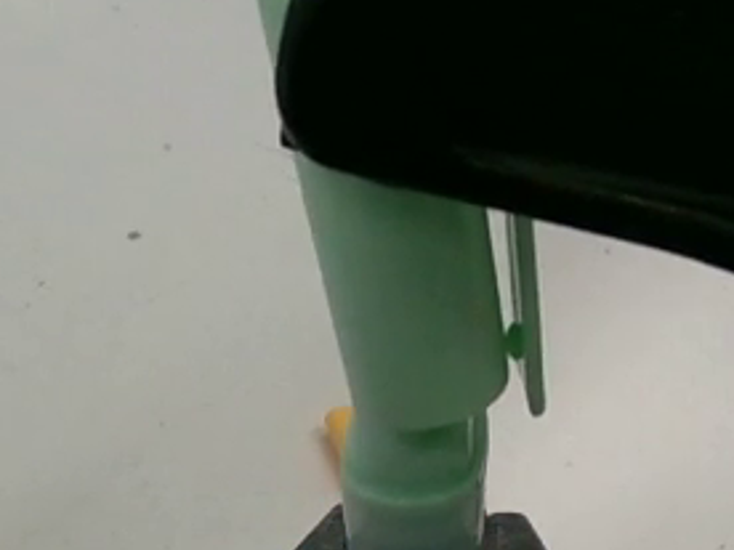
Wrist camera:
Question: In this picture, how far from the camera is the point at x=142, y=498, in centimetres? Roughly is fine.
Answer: 44 centimetres.

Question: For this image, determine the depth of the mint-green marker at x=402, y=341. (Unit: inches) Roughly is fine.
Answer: 4 inches.

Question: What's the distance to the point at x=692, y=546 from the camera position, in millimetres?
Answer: 473 millimetres.

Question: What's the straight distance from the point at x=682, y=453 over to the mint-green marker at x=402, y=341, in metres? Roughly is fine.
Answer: 0.46 metres.

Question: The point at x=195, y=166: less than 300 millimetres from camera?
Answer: No.

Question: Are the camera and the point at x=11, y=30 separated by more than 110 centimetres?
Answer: No.

